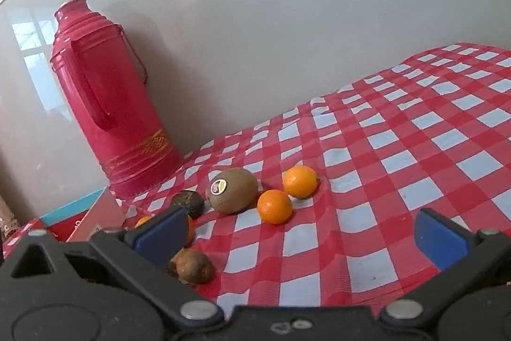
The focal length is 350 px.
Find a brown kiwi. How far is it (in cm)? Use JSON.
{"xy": [232, 191], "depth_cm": 34.6}
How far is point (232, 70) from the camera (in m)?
0.642
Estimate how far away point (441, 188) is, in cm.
25.8
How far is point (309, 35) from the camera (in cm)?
62.9
